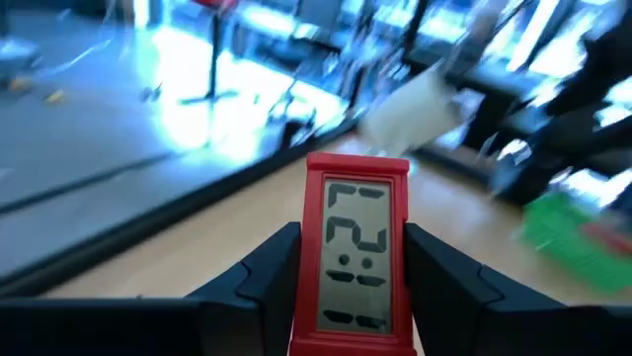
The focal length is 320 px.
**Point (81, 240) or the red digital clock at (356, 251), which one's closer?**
the red digital clock at (356, 251)

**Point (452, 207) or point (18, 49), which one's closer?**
point (452, 207)

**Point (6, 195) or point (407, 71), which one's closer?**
point (407, 71)

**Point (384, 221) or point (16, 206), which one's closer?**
point (384, 221)

